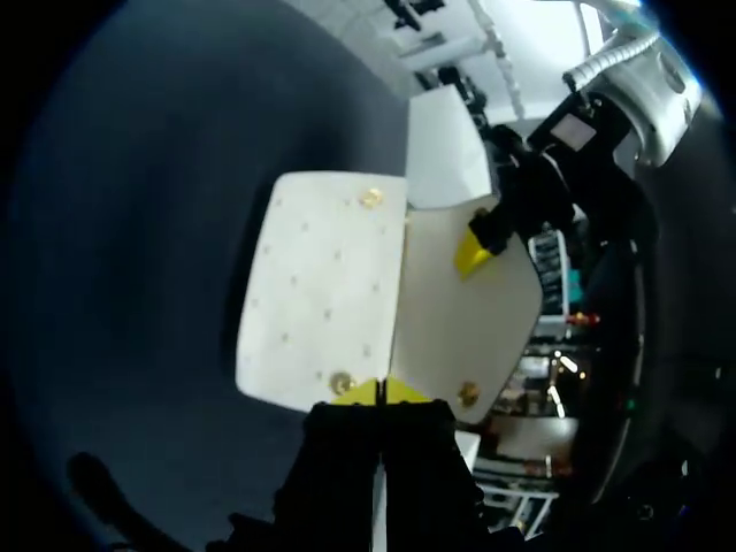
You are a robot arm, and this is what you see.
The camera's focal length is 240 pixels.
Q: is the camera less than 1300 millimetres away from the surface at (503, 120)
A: No
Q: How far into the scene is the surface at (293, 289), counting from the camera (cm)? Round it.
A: 18
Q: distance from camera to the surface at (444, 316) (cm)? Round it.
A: 20
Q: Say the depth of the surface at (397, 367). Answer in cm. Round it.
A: 21
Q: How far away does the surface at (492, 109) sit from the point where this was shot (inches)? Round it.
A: 88
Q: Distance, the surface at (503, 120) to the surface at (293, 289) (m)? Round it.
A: 3.46
